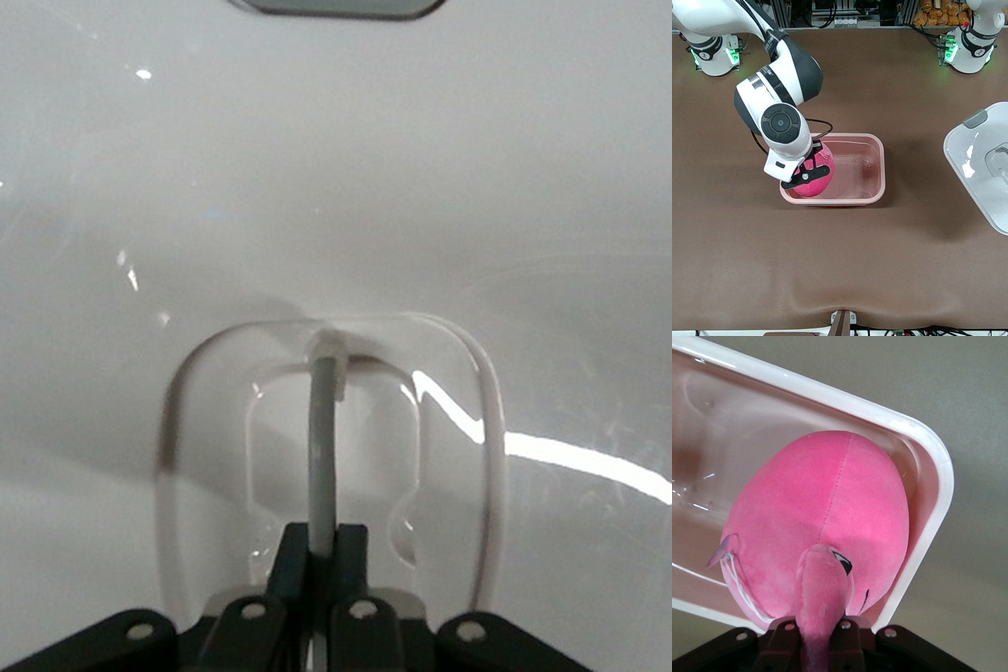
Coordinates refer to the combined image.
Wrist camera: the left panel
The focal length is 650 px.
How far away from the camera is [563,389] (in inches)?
7.35

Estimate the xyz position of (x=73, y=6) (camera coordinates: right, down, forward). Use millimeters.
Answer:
(-61, -77, 152)

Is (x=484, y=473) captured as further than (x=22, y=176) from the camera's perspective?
Yes

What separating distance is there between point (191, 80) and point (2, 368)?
0.283ft

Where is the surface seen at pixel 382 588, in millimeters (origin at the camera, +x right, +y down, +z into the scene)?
(14, 75, 191)

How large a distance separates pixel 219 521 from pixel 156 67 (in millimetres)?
121

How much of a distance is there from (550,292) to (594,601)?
102 mm

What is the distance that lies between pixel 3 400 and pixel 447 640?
125mm

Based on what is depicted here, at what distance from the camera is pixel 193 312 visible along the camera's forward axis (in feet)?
0.56

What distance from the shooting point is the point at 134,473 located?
177 millimetres

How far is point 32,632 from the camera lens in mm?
179

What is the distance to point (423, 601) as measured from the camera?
196mm

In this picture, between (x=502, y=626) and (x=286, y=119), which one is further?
(x=286, y=119)

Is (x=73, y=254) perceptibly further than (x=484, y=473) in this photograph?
No

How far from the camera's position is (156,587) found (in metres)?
0.18

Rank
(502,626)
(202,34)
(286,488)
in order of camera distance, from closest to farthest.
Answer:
(502,626) < (202,34) < (286,488)

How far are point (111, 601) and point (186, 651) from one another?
8.0 centimetres

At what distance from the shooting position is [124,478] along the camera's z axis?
0.580 ft

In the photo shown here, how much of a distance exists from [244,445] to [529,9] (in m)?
0.14

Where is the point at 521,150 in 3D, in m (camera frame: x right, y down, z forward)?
(0.050, -0.050, 0.171)

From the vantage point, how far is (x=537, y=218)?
175mm

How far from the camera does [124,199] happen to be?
0.16 metres

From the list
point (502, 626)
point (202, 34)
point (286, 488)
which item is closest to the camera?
point (502, 626)
